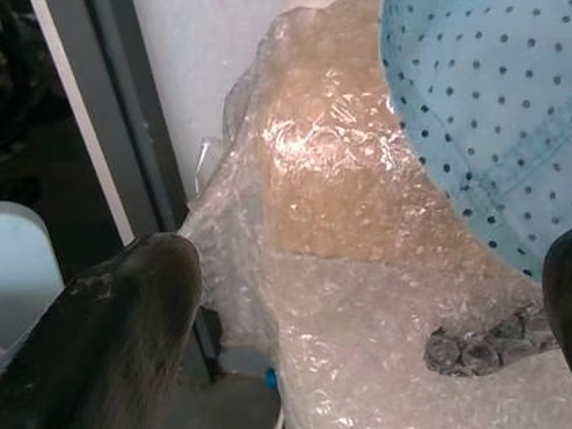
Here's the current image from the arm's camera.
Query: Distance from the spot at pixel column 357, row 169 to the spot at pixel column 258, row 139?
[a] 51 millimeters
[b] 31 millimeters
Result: [b]
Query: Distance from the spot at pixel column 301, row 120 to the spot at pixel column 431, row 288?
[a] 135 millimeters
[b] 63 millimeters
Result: [b]
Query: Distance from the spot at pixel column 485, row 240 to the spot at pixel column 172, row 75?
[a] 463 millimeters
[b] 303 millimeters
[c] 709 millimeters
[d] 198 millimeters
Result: [c]
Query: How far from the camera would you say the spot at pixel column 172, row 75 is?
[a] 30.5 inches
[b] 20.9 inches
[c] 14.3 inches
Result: [a]
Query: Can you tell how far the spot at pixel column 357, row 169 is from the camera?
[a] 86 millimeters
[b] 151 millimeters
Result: [b]
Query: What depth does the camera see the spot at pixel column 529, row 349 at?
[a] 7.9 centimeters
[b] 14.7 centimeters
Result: [b]
